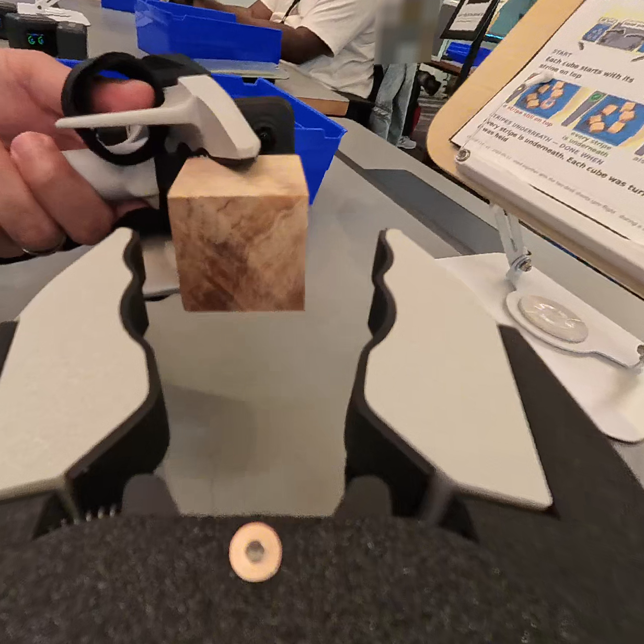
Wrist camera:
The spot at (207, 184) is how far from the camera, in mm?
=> The depth is 115 mm.
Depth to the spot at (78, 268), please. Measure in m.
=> Approximately 0.095 m.
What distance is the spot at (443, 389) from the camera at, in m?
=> Maybe 0.081 m.
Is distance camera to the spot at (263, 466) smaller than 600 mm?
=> yes
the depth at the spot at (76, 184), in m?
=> It's roughly 0.161 m from the lens.
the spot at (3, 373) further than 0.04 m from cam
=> yes
